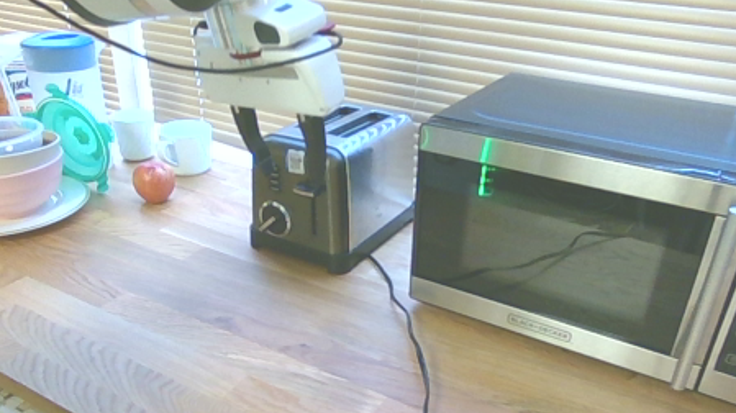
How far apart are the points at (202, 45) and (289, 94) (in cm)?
13.2
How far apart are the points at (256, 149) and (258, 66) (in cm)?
12.3
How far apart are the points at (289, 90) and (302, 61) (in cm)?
5.2
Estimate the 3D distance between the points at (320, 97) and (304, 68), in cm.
3.4
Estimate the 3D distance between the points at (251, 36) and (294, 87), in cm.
6.6
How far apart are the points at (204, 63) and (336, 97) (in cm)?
18.6
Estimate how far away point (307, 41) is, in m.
0.653
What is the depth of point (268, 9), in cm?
65.1
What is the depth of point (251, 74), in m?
0.720
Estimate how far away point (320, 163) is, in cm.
75.6
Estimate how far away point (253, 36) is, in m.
0.657
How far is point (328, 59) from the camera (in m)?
0.664
